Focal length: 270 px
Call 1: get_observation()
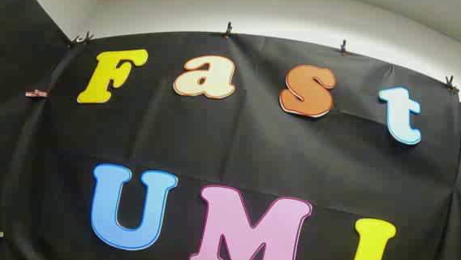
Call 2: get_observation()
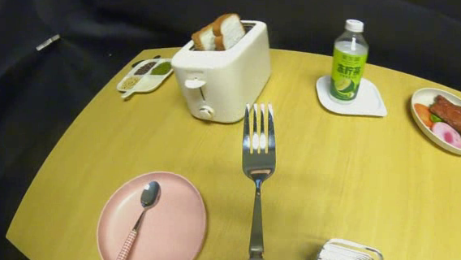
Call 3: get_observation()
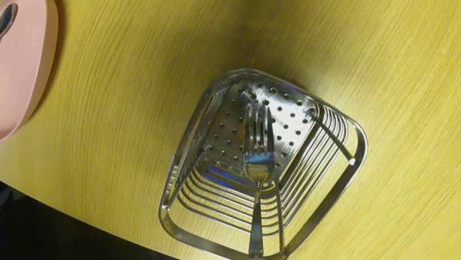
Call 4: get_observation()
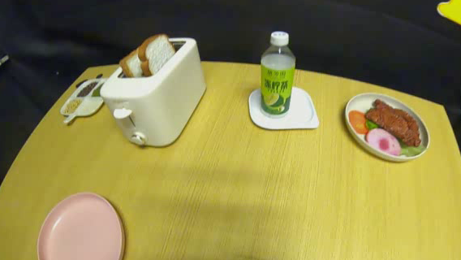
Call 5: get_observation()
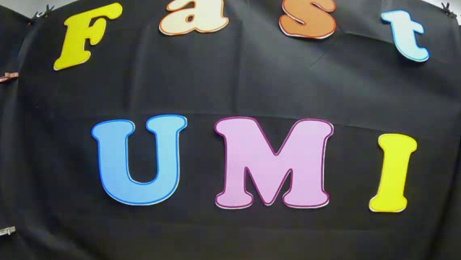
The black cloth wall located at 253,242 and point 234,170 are 28.3 cm apart.
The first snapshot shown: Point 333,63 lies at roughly 102.1 cm from the camera.
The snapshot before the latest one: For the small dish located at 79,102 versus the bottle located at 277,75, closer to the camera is the bottle.
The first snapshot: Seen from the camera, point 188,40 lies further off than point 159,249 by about 35.0 cm.
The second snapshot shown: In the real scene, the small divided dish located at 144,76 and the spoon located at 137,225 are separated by 53.2 cm, point to point.
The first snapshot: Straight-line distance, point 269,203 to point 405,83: 83.3 cm.
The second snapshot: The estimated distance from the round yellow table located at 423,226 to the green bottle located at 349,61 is 35.2 cm.
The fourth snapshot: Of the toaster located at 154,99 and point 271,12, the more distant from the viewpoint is point 271,12.
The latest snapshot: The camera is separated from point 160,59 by 85.6 cm.
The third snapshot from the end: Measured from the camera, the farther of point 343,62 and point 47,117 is point 47,117.
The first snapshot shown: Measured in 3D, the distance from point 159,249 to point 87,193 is 38.3 cm.
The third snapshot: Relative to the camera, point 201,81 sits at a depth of 20.7 cm.
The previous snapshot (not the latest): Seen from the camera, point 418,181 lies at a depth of 42.1 cm.
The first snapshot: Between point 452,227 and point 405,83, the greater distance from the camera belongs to point 405,83.
